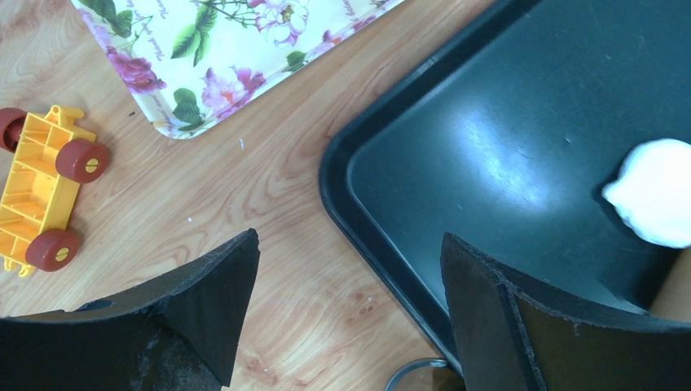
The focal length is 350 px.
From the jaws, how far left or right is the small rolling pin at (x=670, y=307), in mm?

That's 196 millimetres right.

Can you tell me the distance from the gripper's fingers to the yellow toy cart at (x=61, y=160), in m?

Approximately 0.187 metres.

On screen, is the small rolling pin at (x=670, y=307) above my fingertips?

No.

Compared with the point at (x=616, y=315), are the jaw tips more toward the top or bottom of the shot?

The jaw tips are closer to the top edge than the point at (x=616, y=315).

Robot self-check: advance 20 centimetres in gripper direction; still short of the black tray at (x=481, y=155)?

no

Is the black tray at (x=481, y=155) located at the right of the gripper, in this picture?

yes

